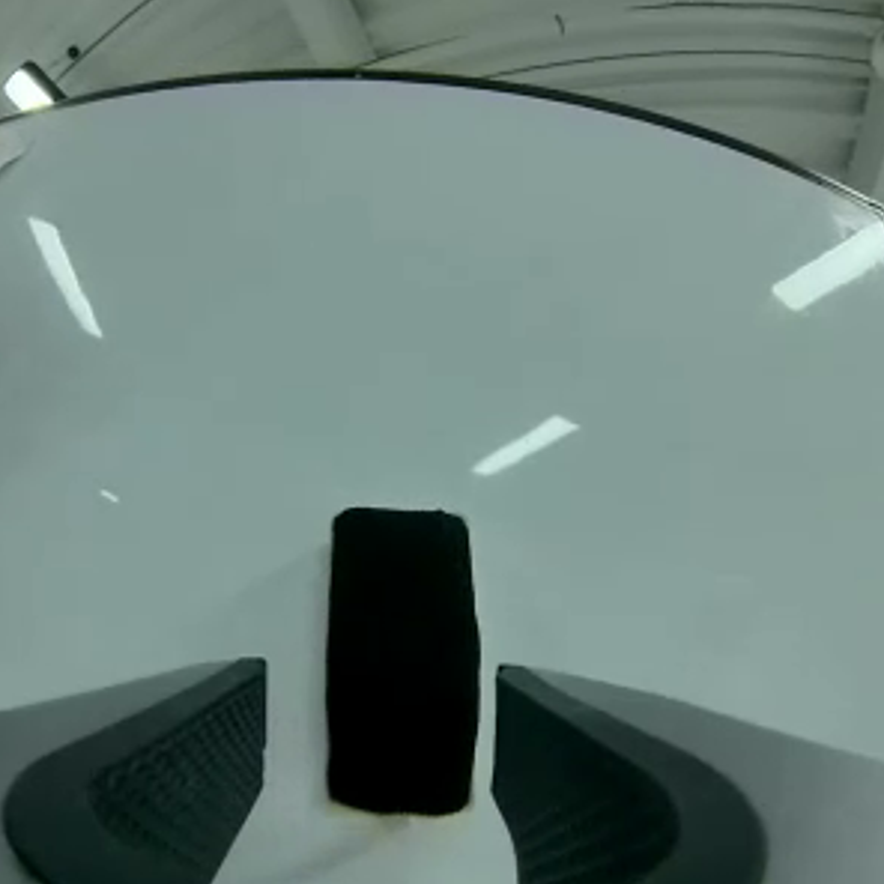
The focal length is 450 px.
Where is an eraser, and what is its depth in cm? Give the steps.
Pixel: (401, 658)
Endpoints: (327, 663), (479, 663)
Apparent size = 479 - 327 = 152 px
True size ≈ 5.6 cm
Distance = focal length × true size / apparent size = 450 × 5.6 / 152 = 16.6 cm
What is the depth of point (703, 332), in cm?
21.5
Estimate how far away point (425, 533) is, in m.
0.17
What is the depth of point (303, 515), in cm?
19.3
